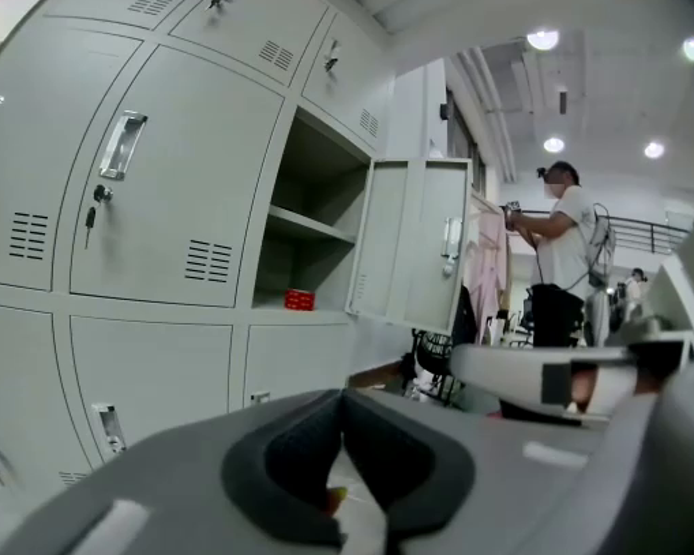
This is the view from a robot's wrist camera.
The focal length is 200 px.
the spot at pixel (385,327) distance to camera	141.6 cm
the spot at pixel (191,295) distance to camera	26.7 cm
the spot at pixel (188,327) distance to camera	26.5 cm
